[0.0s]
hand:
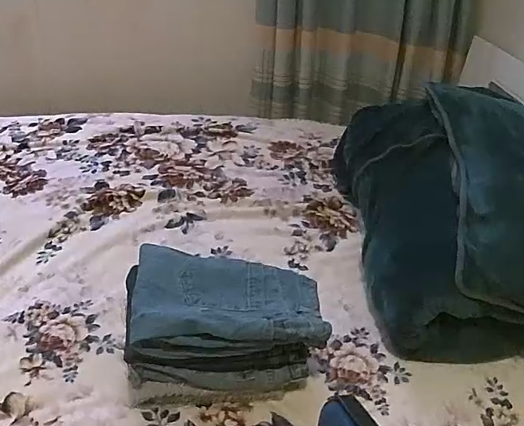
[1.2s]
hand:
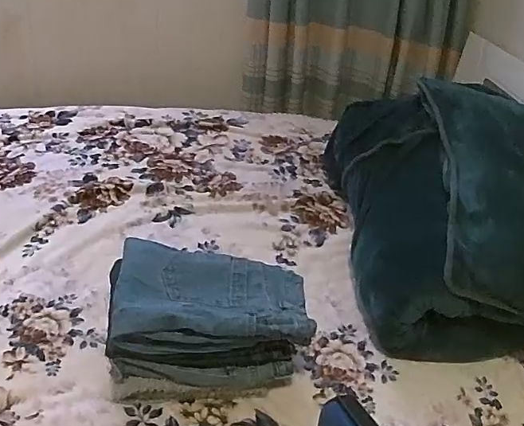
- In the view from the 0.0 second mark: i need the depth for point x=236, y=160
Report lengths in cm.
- approximately 147.5 centimetres
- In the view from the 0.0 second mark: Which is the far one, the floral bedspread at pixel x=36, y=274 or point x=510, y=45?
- point x=510, y=45
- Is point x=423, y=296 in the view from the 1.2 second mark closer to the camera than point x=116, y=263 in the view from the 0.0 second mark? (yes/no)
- yes
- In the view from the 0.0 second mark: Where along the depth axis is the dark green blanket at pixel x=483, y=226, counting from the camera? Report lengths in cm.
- approximately 87.5 centimetres
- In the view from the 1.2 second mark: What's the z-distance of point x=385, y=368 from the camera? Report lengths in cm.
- approximately 91.2 centimetres
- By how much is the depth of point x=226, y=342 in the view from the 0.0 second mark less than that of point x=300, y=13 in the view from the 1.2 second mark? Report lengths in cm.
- 96.3 centimetres
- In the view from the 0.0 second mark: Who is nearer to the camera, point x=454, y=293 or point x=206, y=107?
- point x=454, y=293
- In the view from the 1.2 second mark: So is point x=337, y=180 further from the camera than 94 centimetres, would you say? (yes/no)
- yes
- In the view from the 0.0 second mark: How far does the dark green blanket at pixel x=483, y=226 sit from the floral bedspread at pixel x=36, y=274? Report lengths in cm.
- approximately 93.5 centimetres
